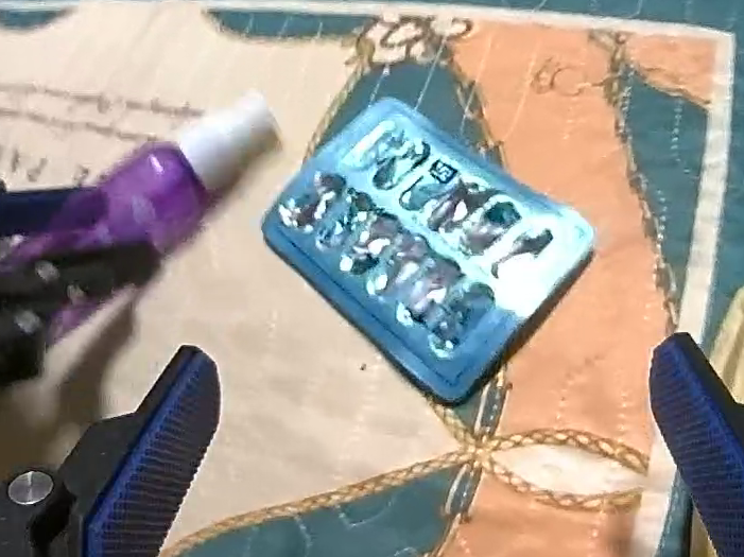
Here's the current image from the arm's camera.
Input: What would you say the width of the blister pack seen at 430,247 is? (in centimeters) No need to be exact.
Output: The true width of the blister pack seen at 430,247 is 7 centimeters.
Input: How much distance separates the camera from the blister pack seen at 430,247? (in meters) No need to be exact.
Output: The camera sees the blister pack seen at 430,247 at a depth of 0.20 meters.
